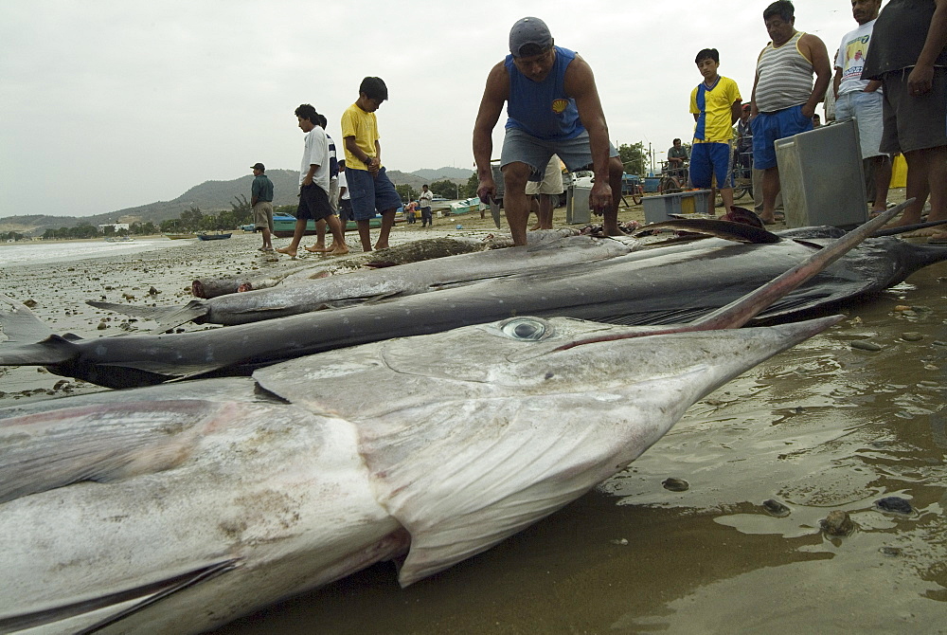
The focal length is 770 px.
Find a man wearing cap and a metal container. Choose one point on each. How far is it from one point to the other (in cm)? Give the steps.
Man wearing cap: at (544, 125), depth ~ 460.6 cm
Metal container: at (823, 176), depth ~ 476.9 cm
Gap across the image ~ 177.8 cm
Depth gap = 476.9 - 460.6 = 16.3 cm
Distance = sqrt(gap across the image**2 + depth gap**2) = sqrt(177.8**2 + 16.3**2) = 178.5 cm
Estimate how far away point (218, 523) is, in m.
1.919
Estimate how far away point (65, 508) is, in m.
1.915
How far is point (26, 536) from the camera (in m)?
1.883
